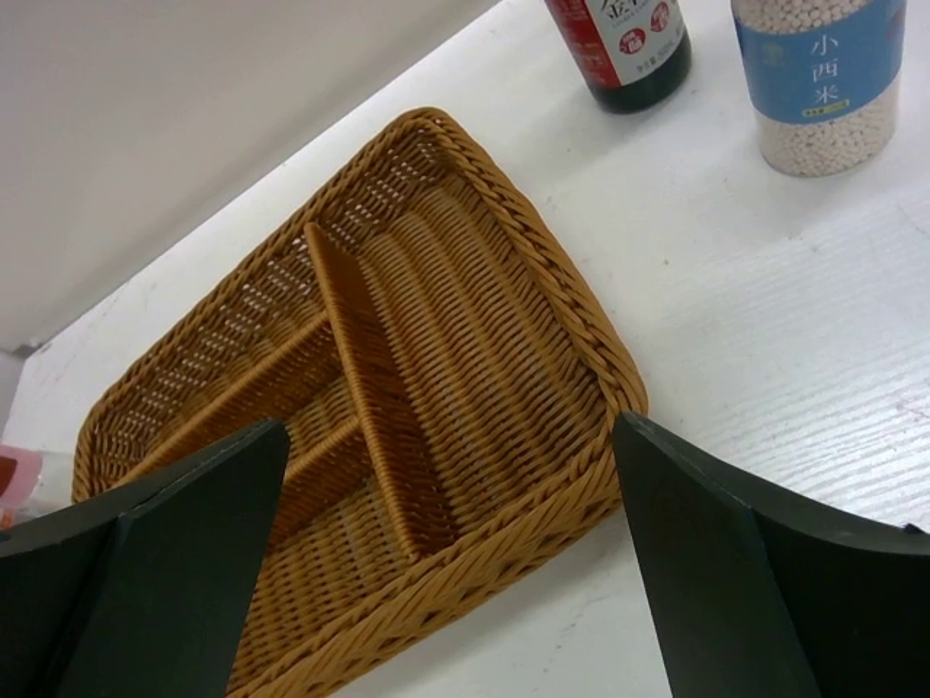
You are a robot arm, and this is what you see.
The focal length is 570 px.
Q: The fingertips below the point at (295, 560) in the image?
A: no
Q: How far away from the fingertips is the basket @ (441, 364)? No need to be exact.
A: 8 inches
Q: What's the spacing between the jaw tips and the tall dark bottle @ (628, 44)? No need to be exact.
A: 11 inches
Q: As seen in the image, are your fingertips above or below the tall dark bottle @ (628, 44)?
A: below
